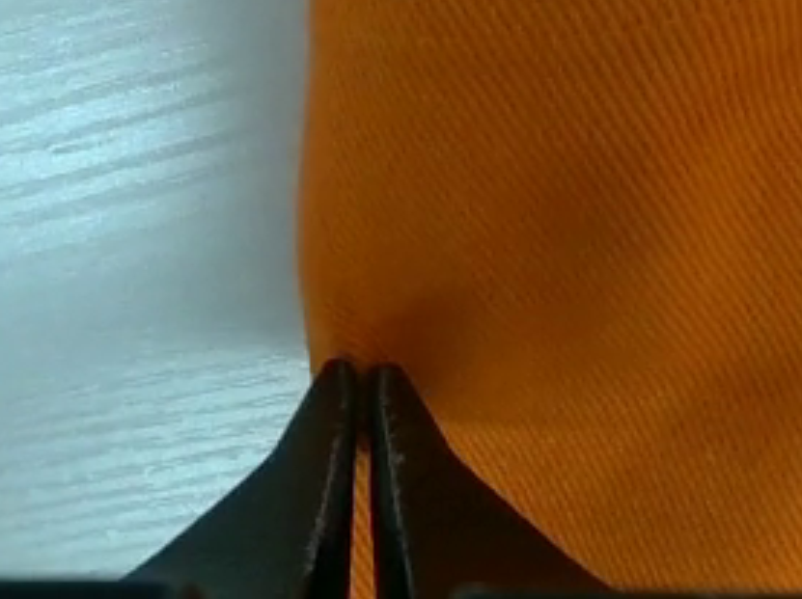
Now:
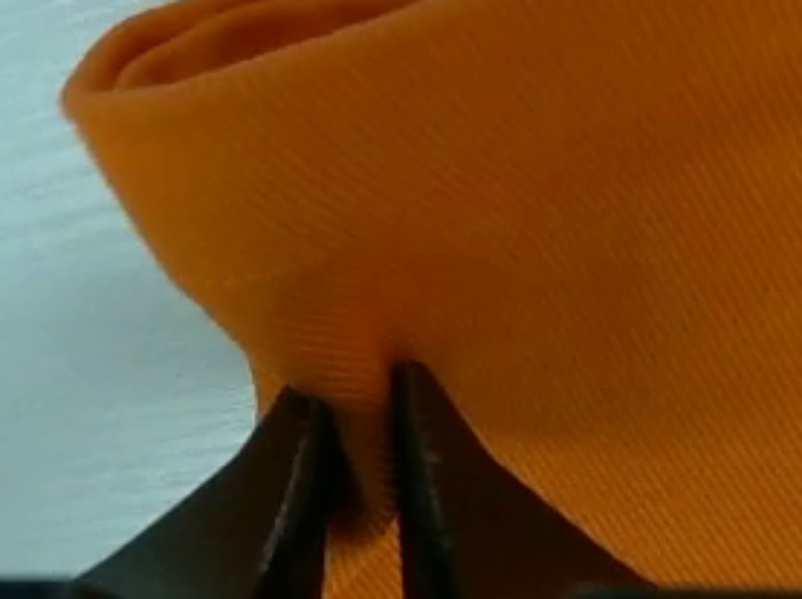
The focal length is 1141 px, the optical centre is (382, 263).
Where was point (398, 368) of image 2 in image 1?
moved
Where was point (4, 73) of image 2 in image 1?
[28, 24]
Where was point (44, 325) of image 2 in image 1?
[63, 282]
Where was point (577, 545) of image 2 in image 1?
on the gripper
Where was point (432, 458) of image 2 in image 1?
on the gripper
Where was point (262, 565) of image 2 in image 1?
on the gripper
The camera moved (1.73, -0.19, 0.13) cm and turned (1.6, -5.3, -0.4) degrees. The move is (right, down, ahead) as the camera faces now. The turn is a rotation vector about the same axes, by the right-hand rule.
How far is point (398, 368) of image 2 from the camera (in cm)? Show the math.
Same point in image 1: it moved, so can't triangulate
Estimated depth ≈ 14.3 cm
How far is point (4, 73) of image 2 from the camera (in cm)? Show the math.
Same point in image 1: (28, 24)
Lens distortion: small
Corrected for the turn = (28, 24) rotated by (-1.6, 5.3, 0.4) degrees = (144, 60)
Disparity in x = 144 − 4 = 140 px
Pixels from centre = 144 − 382 = -238 px
Depth = (focal length × move right − pixels from centre × move ahead) ÷ disparity = (1141 × 1.73 − (-238) × 0.13) ÷ 140 = (1973.93 − (-30.94)) ÷ 140 = 2004.87 ÷ 140 = 14.3 cm
